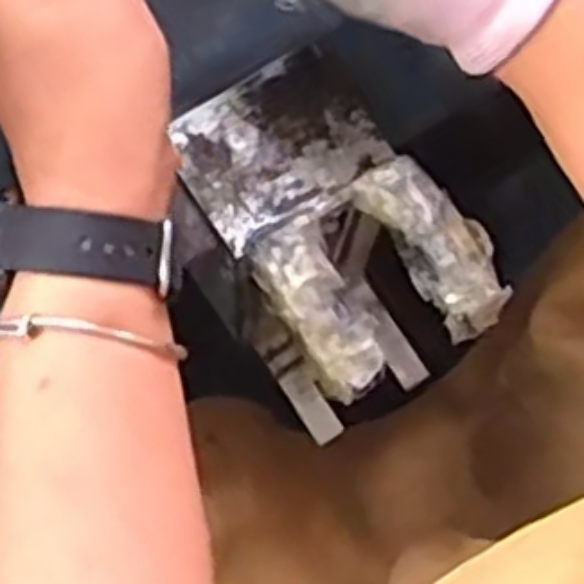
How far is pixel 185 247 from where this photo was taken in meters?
0.423

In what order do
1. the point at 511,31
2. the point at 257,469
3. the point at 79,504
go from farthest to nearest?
the point at 257,469 → the point at 511,31 → the point at 79,504

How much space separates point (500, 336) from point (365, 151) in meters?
0.244

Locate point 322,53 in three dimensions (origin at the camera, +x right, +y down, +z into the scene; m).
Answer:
(0.012, -0.095, 0.438)

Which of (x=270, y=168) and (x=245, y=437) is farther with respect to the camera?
(x=245, y=437)

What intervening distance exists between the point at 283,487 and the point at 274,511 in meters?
0.018

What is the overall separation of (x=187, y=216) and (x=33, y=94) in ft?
0.331

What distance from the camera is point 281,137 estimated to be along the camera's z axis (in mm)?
429

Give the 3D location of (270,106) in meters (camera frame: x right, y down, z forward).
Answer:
(-0.008, -0.072, 0.431)

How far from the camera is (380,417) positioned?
24.66 inches

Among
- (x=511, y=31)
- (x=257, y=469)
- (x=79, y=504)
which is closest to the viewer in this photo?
(x=79, y=504)

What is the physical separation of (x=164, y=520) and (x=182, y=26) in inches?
8.90

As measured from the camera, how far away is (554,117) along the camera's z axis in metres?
0.394

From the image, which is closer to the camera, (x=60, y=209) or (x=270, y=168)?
(x=60, y=209)

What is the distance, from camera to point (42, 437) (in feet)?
1.082

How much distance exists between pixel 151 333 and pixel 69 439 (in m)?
0.042

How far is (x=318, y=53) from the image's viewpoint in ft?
1.435

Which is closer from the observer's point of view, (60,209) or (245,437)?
(60,209)

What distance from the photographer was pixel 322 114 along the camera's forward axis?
430mm

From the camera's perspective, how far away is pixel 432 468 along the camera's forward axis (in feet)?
2.084

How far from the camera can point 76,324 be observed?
33.5 cm

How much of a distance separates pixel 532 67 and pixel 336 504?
29.0 centimetres

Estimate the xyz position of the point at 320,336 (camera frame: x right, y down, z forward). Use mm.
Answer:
(10, 15, 386)
